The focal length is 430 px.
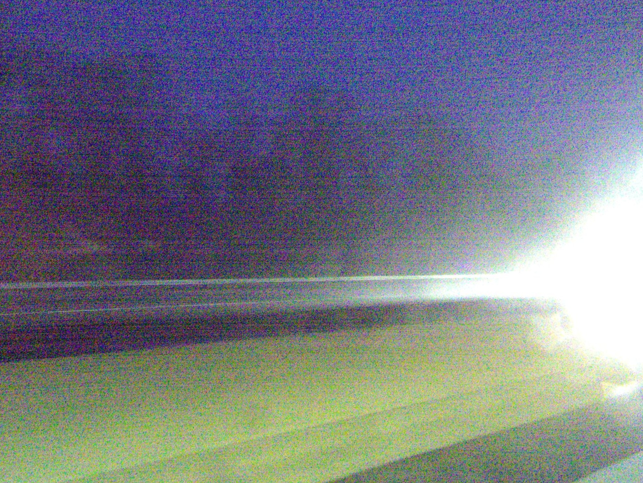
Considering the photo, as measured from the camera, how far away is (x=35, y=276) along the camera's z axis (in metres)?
27.7

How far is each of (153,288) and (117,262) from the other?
18.6 feet

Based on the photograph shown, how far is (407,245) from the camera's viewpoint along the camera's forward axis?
2010 inches

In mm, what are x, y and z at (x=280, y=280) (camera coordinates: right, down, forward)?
(-3247, 3015, 34067)

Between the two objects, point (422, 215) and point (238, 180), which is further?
point (422, 215)

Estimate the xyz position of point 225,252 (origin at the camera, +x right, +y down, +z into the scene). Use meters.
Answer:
(-8.36, 0.93, 37.01)

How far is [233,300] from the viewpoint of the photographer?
1825 cm

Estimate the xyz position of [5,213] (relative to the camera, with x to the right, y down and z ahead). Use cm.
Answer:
(-2273, -189, 3045)

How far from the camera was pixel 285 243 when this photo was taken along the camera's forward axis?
41446mm

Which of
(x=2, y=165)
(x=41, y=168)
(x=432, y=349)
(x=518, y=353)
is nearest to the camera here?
(x=432, y=349)

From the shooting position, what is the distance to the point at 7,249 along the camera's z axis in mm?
28855

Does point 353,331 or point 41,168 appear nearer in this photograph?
point 353,331

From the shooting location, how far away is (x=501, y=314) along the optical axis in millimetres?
4254

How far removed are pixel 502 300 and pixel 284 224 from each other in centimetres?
4010

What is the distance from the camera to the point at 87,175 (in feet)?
103

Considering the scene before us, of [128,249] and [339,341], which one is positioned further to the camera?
[128,249]

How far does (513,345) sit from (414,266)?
44624 millimetres

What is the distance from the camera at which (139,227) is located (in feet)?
113

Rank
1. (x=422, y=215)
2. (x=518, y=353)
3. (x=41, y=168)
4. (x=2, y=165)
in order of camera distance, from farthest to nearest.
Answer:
(x=422, y=215) > (x=41, y=168) > (x=2, y=165) > (x=518, y=353)

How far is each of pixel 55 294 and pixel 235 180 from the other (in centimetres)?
2873

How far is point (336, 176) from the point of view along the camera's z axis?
43075mm

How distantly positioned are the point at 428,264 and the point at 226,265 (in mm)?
24116

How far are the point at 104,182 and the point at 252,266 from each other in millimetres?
12996
